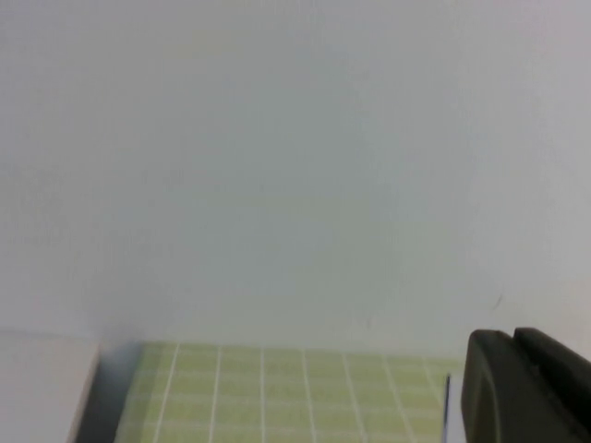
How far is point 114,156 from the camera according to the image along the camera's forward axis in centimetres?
54.7

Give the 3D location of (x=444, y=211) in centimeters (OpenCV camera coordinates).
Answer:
(16.3, -1.8, 59.9)

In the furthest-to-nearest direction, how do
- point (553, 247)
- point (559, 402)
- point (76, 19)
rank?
1. point (553, 247)
2. point (76, 19)
3. point (559, 402)

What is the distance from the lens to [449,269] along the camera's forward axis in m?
0.629

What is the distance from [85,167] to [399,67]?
1.044 ft

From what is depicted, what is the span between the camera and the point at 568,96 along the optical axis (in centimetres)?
55.0

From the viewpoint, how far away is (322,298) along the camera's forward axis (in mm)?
637

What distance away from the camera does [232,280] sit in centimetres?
61.8

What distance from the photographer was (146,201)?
57.1 centimetres

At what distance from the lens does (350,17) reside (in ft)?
1.654

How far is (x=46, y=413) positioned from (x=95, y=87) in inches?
12.05

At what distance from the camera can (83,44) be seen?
0.499 metres

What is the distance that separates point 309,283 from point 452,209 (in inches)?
6.91

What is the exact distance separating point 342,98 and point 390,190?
0.367 ft

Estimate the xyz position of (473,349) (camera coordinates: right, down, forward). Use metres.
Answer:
(0.035, 0.023, 0.108)

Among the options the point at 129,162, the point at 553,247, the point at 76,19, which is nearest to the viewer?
the point at 76,19

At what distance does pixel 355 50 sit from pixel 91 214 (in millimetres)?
308

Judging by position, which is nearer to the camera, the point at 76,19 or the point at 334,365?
the point at 76,19

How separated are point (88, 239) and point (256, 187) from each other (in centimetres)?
18.4

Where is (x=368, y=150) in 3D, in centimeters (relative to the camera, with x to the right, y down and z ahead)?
(7.8, -7.9, 56.5)

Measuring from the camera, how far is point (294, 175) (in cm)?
57.1

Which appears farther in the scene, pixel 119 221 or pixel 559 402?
pixel 119 221
